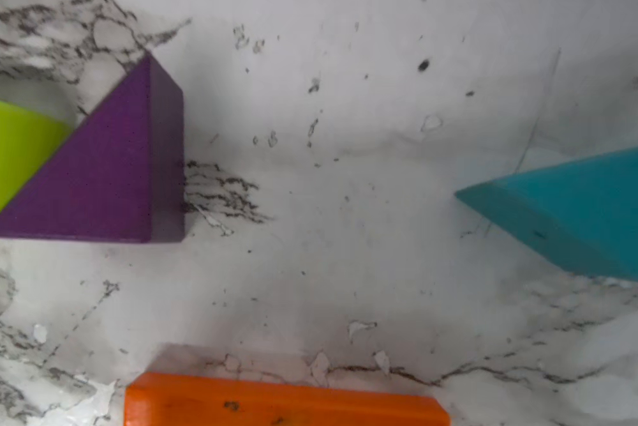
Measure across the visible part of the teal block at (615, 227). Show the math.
True size ≈ 2.8 cm
Endpoints: (600, 155), (627, 279)
Size in pixels = sqrt((627 - 600)^2 + (279 - 155)^2) = 127 px
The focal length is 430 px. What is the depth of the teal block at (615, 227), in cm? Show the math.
Depth = focal length * true size / size in pixels = 430 * 2.8 / 127 = 9.5 cm
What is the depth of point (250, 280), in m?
0.13
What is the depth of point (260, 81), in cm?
12.7
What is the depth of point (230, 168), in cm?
12.8
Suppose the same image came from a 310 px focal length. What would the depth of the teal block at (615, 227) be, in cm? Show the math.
Depth = focal length * true size / size in pixels = 310 * 2.8 / 127 = 6.8 cm
